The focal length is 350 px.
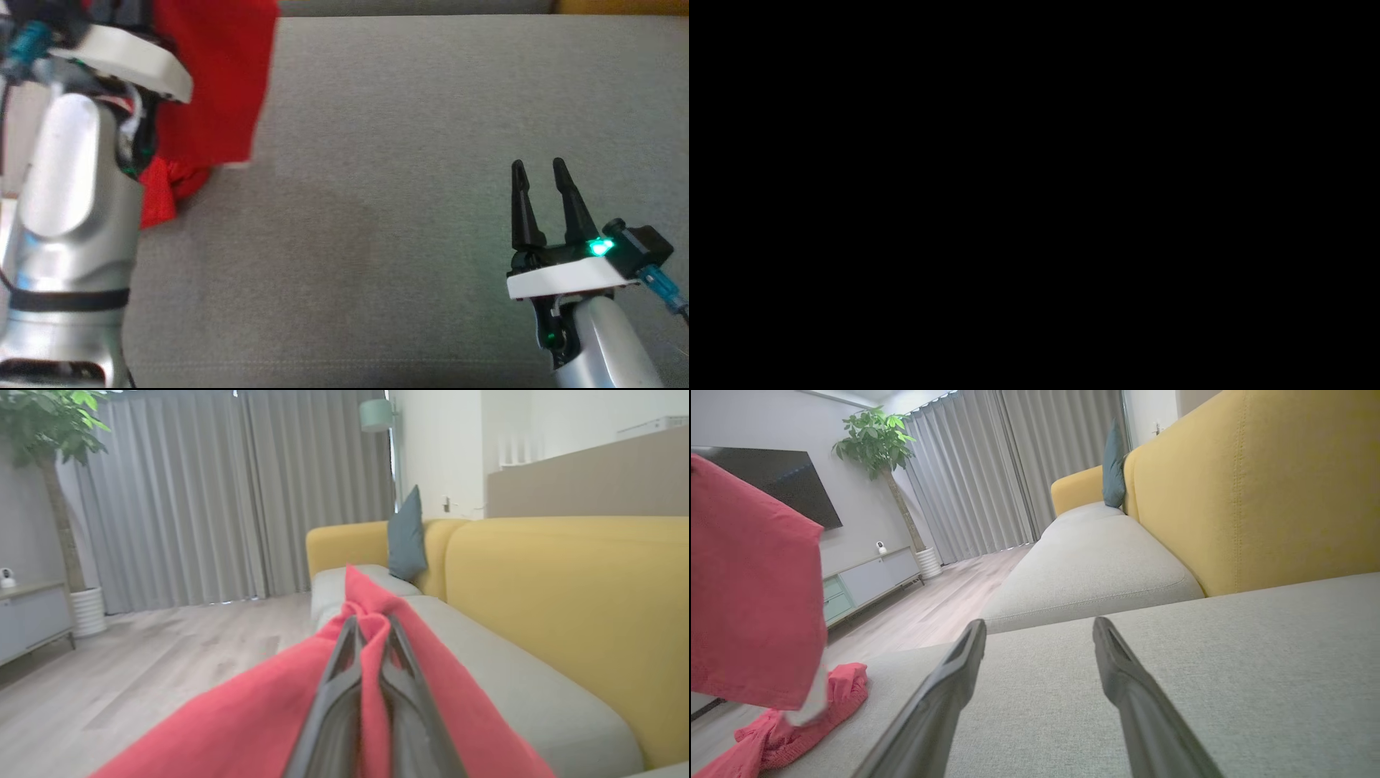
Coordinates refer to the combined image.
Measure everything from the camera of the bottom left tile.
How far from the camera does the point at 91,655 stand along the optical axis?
237.7cm

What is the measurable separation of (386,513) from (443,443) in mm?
1463

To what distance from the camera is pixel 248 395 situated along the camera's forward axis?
3.424 meters

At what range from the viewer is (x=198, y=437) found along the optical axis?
3.437m

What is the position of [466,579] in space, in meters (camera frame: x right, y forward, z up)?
(0.485, 1.360, 0.017)

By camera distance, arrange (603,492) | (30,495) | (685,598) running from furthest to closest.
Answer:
(30,495) → (603,492) → (685,598)

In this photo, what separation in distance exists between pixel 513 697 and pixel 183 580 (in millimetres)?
3550

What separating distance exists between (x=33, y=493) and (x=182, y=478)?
1.139 meters

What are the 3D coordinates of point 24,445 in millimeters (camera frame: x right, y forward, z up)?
(-2238, 2523, 974)

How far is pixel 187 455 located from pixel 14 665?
2.186 meters

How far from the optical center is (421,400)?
255.2 cm

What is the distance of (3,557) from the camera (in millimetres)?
2460

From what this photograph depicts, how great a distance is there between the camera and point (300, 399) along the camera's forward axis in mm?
3463

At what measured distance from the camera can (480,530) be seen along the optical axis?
4.253ft

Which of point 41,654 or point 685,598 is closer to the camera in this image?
point 685,598

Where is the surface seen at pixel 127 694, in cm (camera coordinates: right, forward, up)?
(-104.8, 172.7, -53.2)

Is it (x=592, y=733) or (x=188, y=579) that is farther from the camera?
(x=188, y=579)

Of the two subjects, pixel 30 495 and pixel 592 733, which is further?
pixel 30 495

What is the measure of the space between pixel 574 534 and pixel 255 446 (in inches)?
128.53

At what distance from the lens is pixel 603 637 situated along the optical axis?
67.6cm

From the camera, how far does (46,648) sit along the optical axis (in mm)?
2677

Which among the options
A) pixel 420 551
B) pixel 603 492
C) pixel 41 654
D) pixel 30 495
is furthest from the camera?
pixel 30 495

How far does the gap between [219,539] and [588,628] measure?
3406mm
